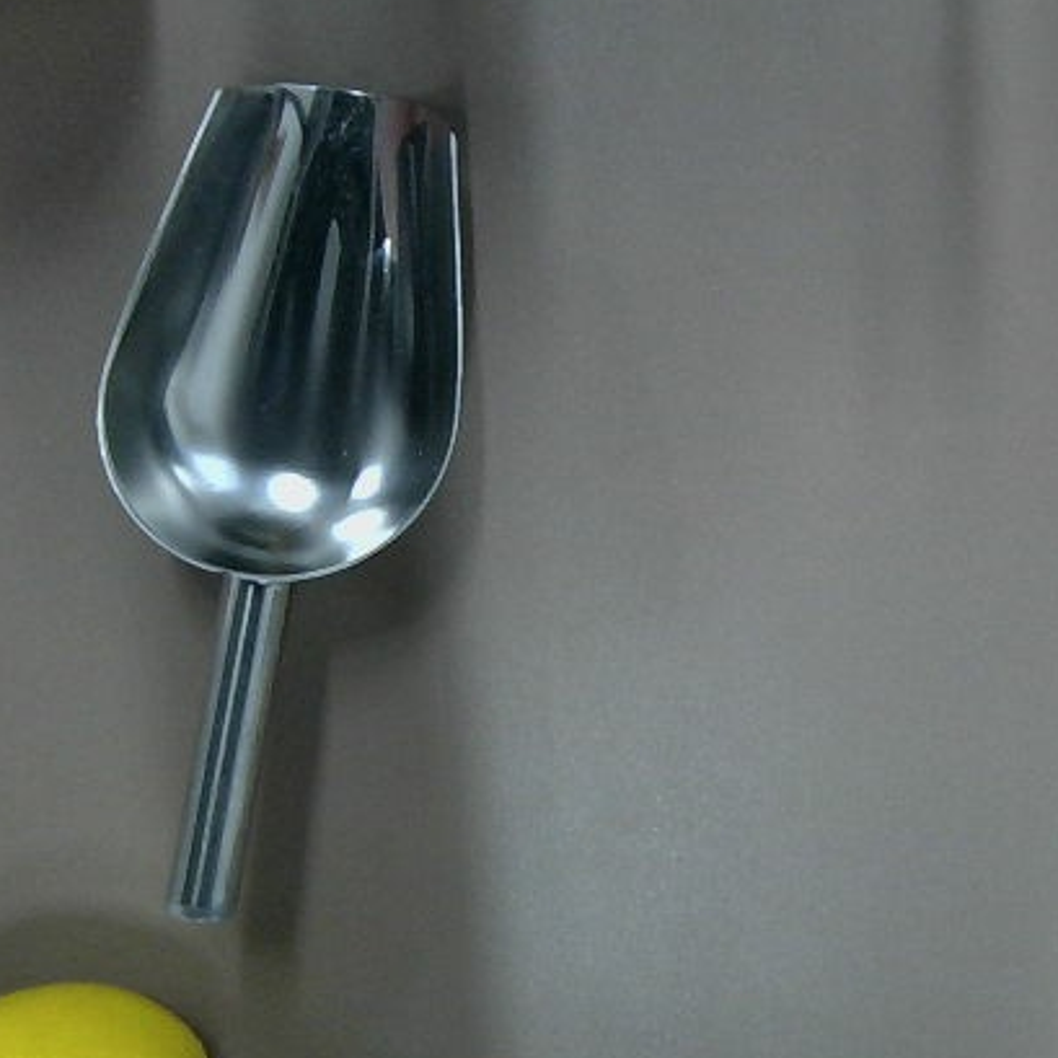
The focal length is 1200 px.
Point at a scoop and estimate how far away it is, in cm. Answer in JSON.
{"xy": [278, 402], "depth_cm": 33.3}
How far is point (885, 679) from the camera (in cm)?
37.9
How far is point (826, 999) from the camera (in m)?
0.388
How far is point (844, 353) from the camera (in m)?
0.369
